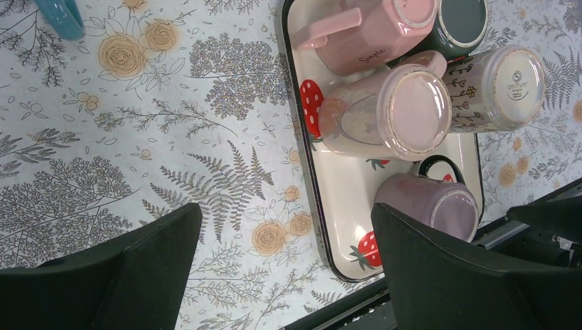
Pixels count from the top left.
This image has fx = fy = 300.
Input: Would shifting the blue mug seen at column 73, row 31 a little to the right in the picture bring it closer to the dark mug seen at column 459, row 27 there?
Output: yes
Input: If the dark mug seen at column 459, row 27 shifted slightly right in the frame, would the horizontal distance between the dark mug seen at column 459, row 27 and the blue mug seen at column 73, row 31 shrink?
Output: no
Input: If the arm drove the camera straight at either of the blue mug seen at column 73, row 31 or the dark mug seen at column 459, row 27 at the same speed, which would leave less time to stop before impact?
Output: the blue mug
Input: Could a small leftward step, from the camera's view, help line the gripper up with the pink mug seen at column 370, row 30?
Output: no
